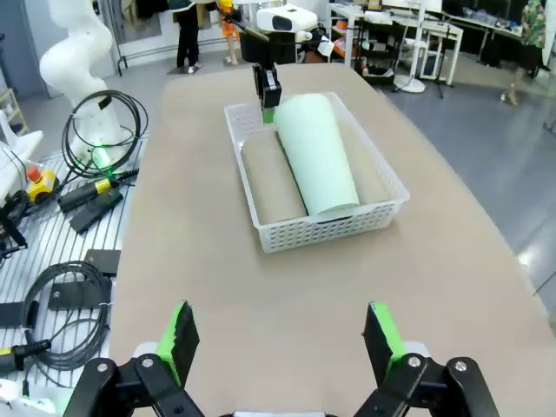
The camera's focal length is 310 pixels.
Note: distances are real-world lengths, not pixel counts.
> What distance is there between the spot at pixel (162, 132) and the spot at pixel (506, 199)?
214.4 cm
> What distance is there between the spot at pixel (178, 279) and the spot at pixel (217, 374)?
14.2 cm
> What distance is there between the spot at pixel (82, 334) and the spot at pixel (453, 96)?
354.3 cm
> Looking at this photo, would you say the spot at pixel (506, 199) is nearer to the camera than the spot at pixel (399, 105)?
yes
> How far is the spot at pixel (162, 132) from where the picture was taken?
66.2 cm
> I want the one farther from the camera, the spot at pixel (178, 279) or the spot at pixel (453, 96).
the spot at pixel (453, 96)
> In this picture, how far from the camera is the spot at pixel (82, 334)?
47.6 cm
